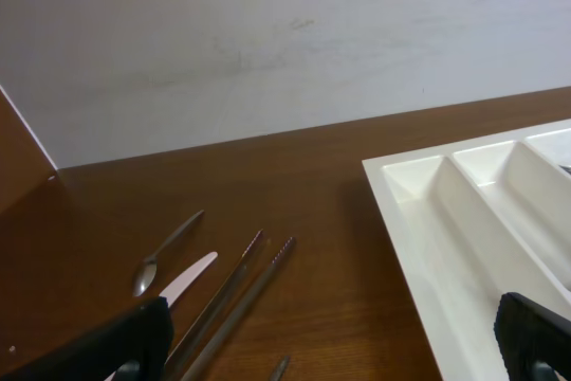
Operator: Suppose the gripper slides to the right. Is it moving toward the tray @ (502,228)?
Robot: Yes
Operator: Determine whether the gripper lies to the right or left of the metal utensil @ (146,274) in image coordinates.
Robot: right
